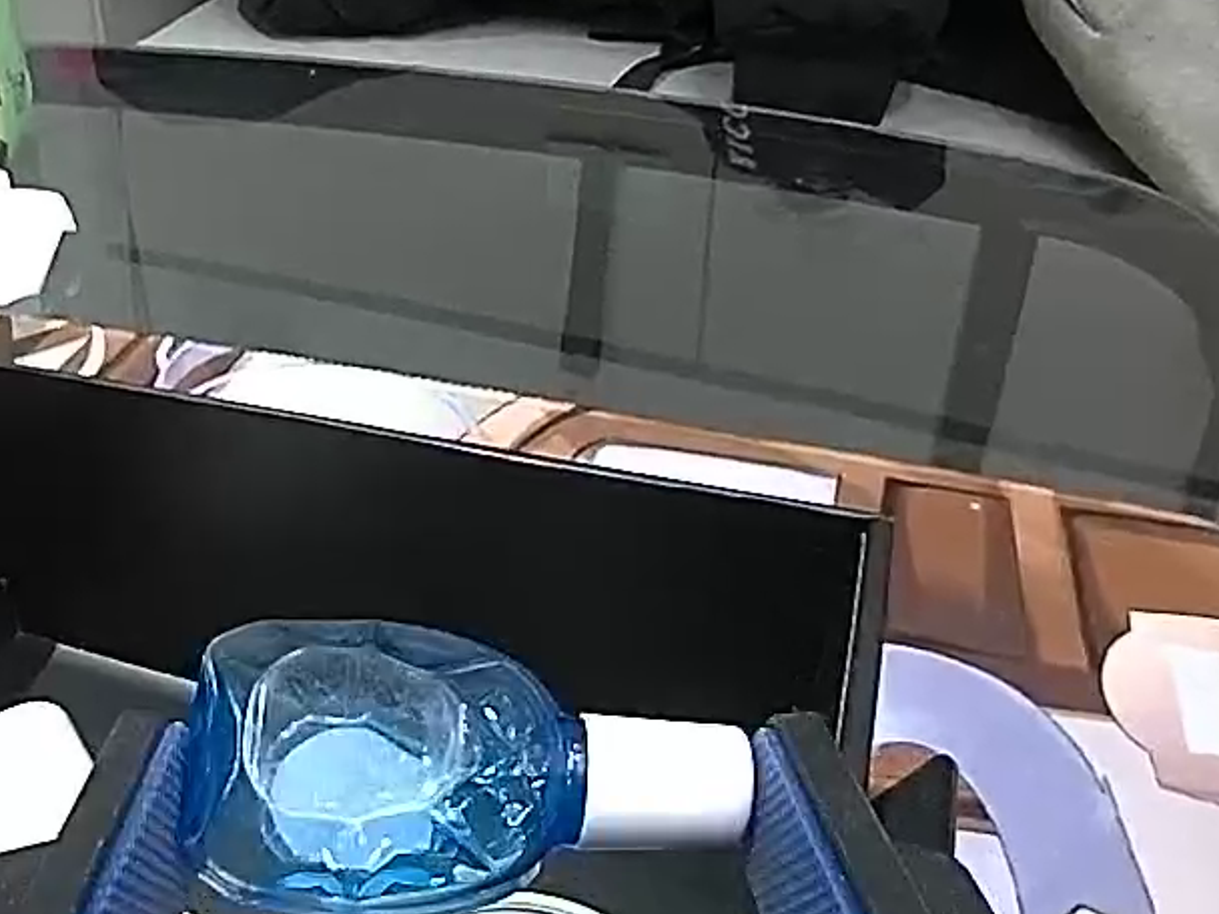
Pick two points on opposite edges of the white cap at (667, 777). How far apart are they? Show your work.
Physical size: about 1.3 cm
Edge pixels: (664, 849), (671, 723)
Size in pixels = sqrt((671 - 664)^2 + (849 - 723)^2) = 126 px
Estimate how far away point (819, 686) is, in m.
0.190
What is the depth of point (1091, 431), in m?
0.322
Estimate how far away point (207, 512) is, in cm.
21.4
